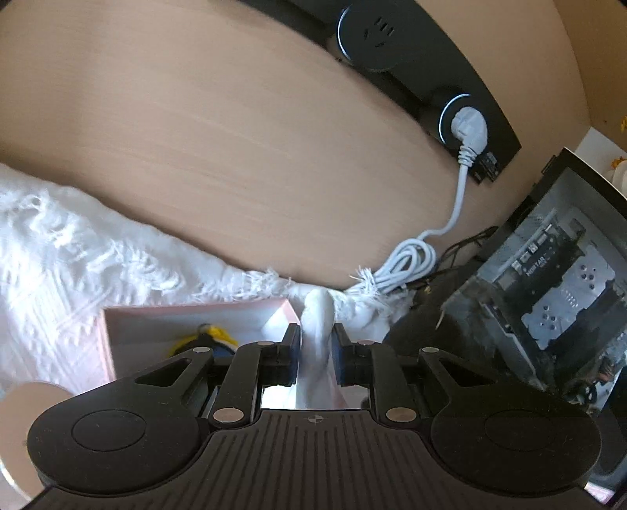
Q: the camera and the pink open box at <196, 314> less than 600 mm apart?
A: yes
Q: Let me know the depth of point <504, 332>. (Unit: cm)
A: Maybe 28.9 cm.
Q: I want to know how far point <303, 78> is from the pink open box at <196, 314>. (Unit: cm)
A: It's about 22.3 cm.
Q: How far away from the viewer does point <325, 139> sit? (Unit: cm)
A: Roughly 25.5 cm from the viewpoint.
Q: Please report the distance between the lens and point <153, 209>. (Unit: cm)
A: The camera is 24.9 cm from point <153, 209>.
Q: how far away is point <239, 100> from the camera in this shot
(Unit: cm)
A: It's roughly 20.7 cm from the lens.
